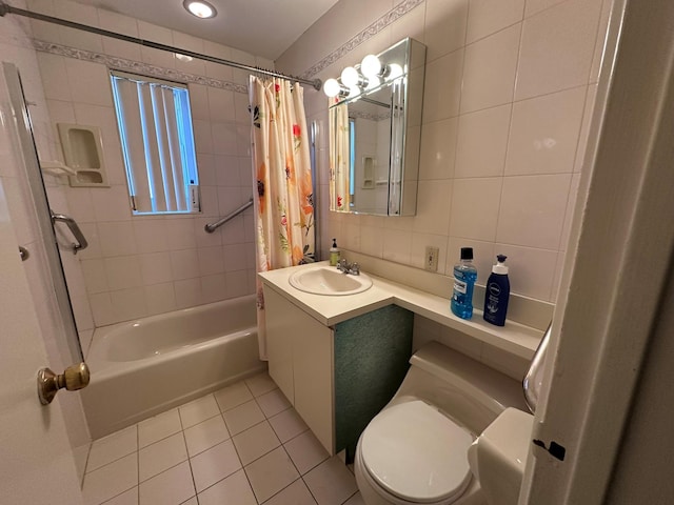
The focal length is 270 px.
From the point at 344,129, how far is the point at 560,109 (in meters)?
0.99

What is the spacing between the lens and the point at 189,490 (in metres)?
1.17

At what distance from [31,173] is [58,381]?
112 cm

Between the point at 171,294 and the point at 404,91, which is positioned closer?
the point at 404,91

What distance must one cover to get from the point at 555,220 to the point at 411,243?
57cm

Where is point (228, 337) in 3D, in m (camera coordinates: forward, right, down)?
(1.77, -0.72, 0.56)

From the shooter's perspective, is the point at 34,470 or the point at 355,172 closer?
the point at 34,470

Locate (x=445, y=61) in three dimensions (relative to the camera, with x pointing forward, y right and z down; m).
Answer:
(1.07, 0.43, -0.76)

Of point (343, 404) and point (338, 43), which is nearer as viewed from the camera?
point (343, 404)

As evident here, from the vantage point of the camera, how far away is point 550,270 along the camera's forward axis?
0.88 m

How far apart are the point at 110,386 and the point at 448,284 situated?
69.8 inches

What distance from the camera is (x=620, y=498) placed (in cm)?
24

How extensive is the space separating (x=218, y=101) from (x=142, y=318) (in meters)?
1.70

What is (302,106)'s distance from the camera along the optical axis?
5.43 feet

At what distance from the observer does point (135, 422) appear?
4.94ft

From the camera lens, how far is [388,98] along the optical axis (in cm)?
125

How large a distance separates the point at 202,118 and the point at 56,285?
4.57 feet

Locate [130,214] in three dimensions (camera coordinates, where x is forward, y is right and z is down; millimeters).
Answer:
(1843, -1416, -263)

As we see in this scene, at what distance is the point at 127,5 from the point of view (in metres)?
1.54

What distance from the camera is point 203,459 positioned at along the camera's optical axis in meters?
1.31

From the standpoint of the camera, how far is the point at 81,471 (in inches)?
48.8

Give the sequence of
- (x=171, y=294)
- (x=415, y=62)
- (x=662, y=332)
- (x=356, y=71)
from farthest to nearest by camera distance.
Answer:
(x=171, y=294)
(x=356, y=71)
(x=415, y=62)
(x=662, y=332)

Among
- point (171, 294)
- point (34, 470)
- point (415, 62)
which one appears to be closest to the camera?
point (34, 470)
